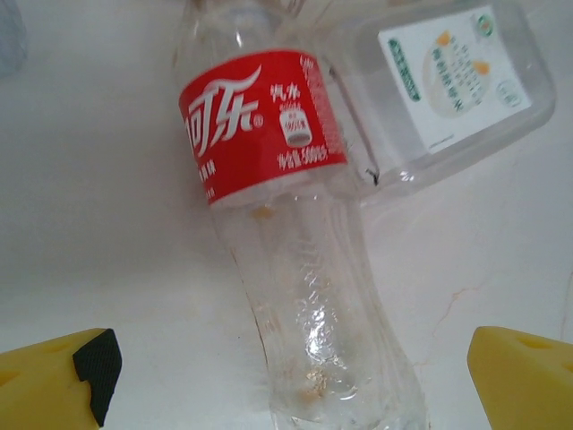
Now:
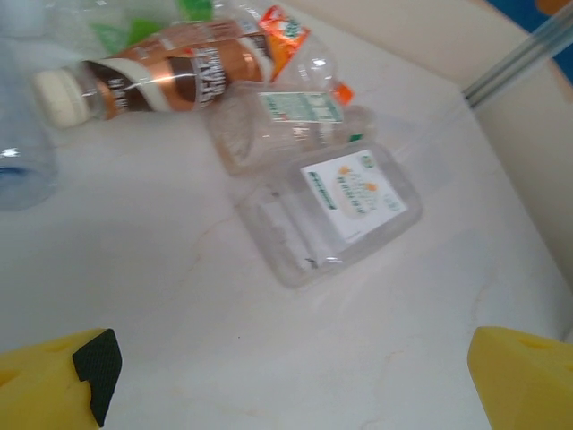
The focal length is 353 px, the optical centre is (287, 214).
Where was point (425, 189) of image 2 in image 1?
[560, 73]
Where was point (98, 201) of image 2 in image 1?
[102, 73]
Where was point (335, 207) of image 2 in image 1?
[420, 97]
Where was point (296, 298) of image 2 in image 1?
[351, 213]
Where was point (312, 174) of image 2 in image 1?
[392, 43]
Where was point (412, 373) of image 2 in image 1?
[482, 312]
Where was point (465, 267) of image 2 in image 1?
out of view
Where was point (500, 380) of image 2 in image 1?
on the gripper
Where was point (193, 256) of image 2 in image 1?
hidden
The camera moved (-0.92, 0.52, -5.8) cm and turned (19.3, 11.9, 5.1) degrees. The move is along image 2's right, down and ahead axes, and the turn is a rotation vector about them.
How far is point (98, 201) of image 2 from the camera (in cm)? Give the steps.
Same point in image 1: (102, 73)
Lens distortion: small
With the camera's turn undone = (102, 73) rotated by (-19.3, -11.9, -5.1) degrees = (6, 210)
Parallax in x = 6 - 98 = -92 px
Pixels from centre = 6 - 287 = -281 px
Depth = (focal length * move right - pixels from centre * move ahead) / parallax = (353 * (-0.92) - (-281) * (-5.8)) / (-92) = (-324.76 - 1629.8) / (-92) = -1954.56 / (-92) = 21.2 cm
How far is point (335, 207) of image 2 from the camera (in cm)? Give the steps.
Same point in image 1: (420, 97)
Lens distortion: small
With the camera's turn undone = (420, 97) rotated by (-19.3, -11.9, -5.1) degrees = (331, 216)
Parallax in y = 216 - 207 = 9 px, too small to triangulate
Estimated depth ~ 24.1 cm
